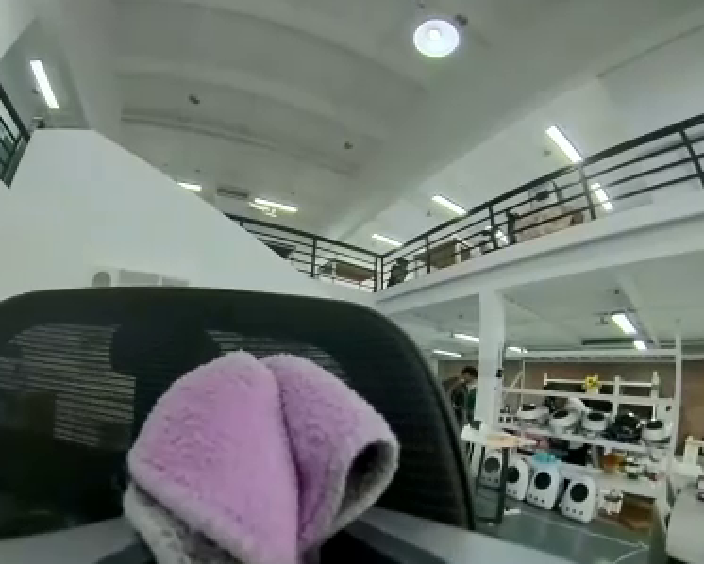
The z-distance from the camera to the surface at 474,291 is 386 centimetres.
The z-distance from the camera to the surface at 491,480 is 259 centimetres.
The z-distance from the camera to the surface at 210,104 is 505 centimetres.
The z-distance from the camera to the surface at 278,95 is 514 centimetres.
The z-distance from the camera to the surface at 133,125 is 496 centimetres.
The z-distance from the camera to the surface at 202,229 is 276 centimetres.
